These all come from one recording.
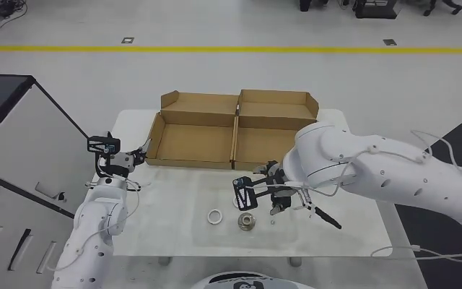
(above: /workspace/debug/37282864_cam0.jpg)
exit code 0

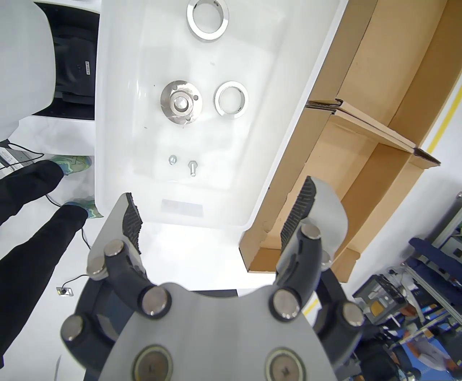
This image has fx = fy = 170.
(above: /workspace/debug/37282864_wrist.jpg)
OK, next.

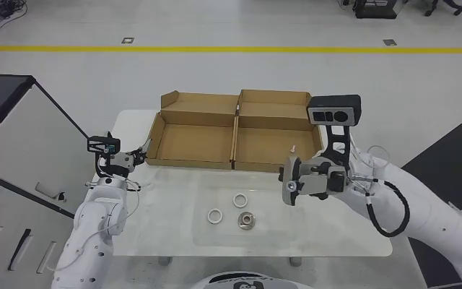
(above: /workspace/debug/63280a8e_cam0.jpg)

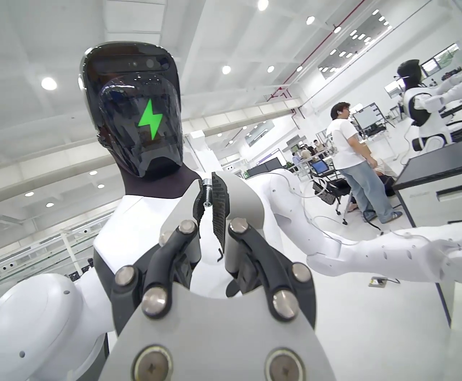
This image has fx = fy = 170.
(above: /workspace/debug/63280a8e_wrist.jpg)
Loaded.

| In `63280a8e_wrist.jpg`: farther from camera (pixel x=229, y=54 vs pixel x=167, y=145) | pixel x=229, y=54 |
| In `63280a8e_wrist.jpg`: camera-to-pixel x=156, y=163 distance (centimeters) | 32 |
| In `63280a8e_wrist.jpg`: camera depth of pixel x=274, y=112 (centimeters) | 683 |
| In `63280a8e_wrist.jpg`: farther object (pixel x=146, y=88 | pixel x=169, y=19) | pixel x=169, y=19 |
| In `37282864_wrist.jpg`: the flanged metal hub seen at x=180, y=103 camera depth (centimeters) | 22 |
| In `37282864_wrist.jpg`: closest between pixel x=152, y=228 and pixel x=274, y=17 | pixel x=274, y=17 |
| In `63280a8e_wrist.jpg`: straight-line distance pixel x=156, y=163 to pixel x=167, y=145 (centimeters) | 4 |
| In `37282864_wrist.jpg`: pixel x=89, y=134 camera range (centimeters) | 56 |
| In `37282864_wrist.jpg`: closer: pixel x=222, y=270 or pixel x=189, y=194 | pixel x=189, y=194 |
